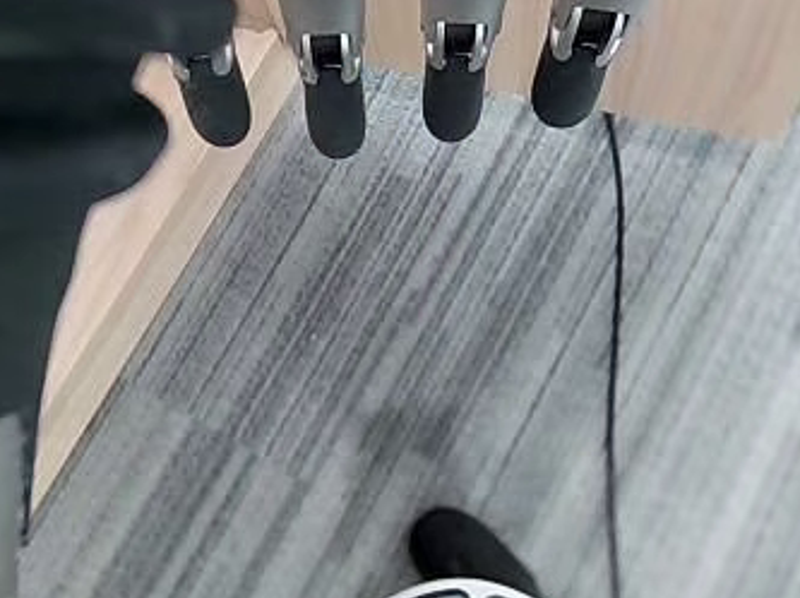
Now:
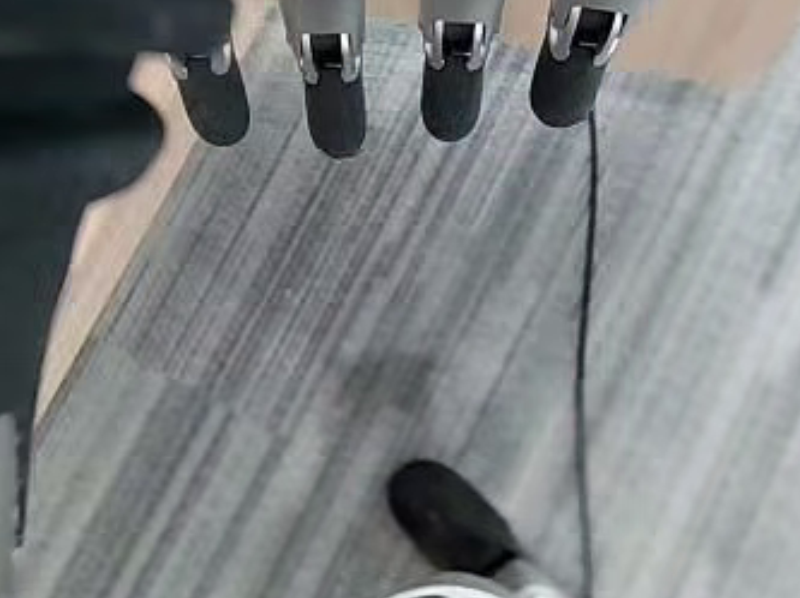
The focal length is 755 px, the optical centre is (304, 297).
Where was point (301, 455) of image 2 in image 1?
[321, 500]
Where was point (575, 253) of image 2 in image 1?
[601, 301]
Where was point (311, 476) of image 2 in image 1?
[331, 522]
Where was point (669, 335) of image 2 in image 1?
[698, 385]
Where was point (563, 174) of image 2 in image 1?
[588, 223]
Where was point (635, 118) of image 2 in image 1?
[661, 171]
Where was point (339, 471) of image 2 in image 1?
[361, 518]
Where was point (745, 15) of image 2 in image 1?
[766, 66]
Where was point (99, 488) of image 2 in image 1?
[119, 529]
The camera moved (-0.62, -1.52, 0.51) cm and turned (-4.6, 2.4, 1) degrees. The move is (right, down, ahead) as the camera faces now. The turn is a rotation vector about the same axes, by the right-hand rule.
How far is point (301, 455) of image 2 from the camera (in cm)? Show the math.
Match in image 1: (321, 500)
Lens distortion: small
Corrected for the turn = (321, 500) rotated by (4.6, -2.4, -1) degrees = (292, 436)
Shift in y = 436 - 455 = -19 px
Pixels from centre = 436 - 297 = 139 px
Depth = (focal length · move down - pixels from centre · move ahead) / shift = (755 · (-1.52) - 139 · 0.51) / (-19) = (-1147.6 - 70.89) / (-19) = -1218.49 / (-19) = 64.1 cm
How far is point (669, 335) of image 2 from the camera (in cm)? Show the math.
Match in image 1: (698, 385)
Lens distortion: small
Corrected for the turn = (698, 385) rotated by (4.6, -2.4, -1) degrees = (657, 316)
Shift in y = 316 - 335 = -19 px
Pixels from centre = 316 - 297 = 19 px
Depth = (focal length · move down - pixels from centre · move ahead) / shift = (755 · (-1.52) - 19 · 0.51) / (-19) = (-1147.6 - 9.69) / (-19) = -1157.29 / (-19) = 60.9 cm
